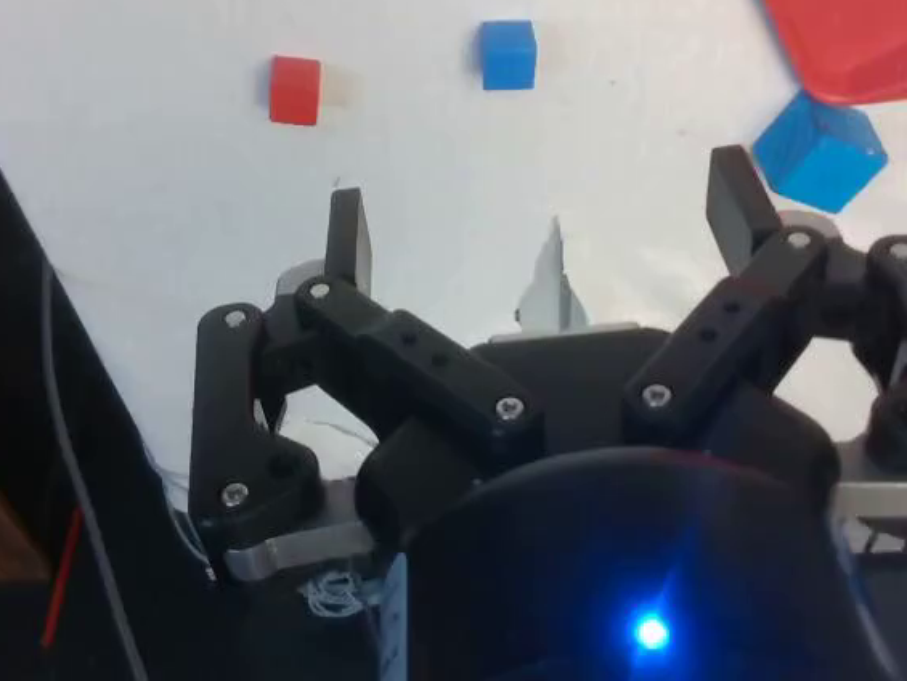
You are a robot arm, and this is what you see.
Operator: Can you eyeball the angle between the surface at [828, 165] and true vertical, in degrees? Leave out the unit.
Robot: 87
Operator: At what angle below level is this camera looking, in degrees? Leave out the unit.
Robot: 40
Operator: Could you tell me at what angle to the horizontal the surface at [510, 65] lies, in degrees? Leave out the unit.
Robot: 1
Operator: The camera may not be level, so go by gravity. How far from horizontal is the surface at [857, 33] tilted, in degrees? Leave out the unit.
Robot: 3
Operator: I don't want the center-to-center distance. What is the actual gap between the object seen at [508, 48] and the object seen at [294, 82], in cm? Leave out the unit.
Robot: 9.6
